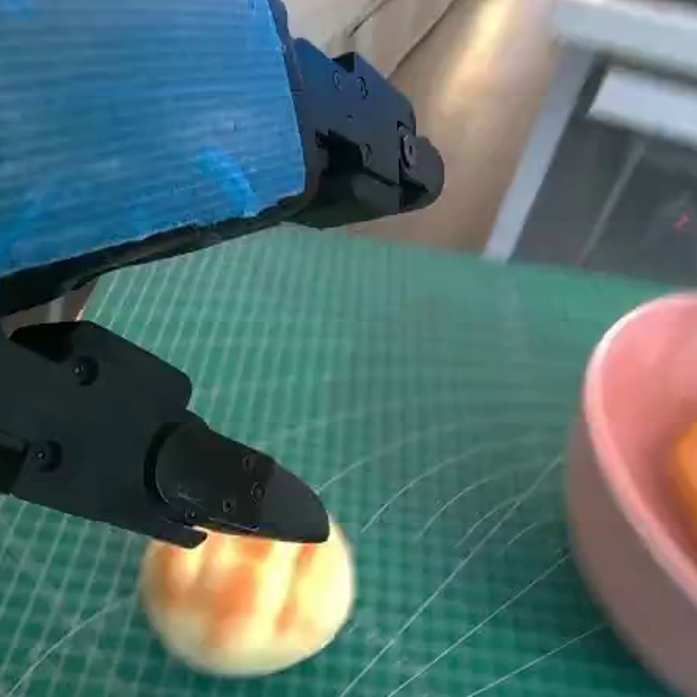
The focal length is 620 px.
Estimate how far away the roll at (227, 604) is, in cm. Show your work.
Real size ≈ 7.3 cm
Opposite edges: (145, 611), (353, 595)
Apparent size = sqrt((353 - 145)^2 + (611 - 595)^2) = 209 px
Distance = focal length * real size / apparent size = 620 * 7.3 / 209 = 21.7 cm
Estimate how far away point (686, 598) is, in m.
0.17
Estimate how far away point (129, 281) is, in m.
0.37
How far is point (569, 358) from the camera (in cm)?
37.9
